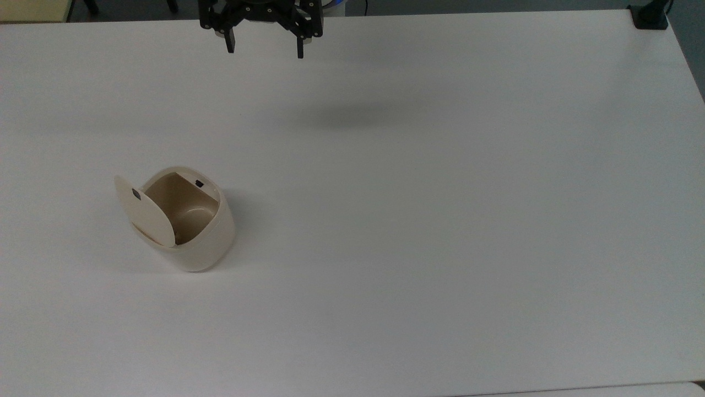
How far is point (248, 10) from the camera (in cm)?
58.1
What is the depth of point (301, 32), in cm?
62.0
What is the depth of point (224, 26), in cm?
61.5
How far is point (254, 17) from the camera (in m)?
0.602
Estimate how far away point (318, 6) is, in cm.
60.0
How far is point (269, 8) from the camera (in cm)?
57.7
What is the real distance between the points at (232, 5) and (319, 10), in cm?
10.4
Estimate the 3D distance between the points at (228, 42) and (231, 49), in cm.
1.4
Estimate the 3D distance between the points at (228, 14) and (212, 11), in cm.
2.8
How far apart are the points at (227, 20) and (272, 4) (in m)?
0.062
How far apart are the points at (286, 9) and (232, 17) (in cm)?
6.6
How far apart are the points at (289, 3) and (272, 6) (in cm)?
2.1
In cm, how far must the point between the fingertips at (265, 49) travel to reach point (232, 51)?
4.5
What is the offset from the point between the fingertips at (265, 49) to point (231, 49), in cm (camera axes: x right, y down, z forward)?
-4.3, 0.4, -1.3
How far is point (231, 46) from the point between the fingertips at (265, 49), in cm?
4.6
